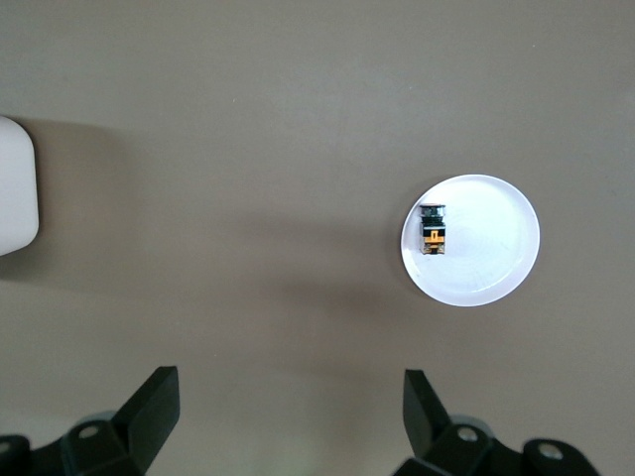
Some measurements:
<question>On which side, left or right, of the fingers is the switch at [432, 229]?</question>
<answer>Right.</answer>
<question>How much more must the gripper move forward for its fingers to be level with the switch at [432, 229]?</question>
<answer>34.6 centimeters.</answer>
<question>What's the image-vertical offset of the switch at [432, 229] from the gripper's line in the wrist camera?</question>
<answer>Up by 3.3 centimeters.</answer>
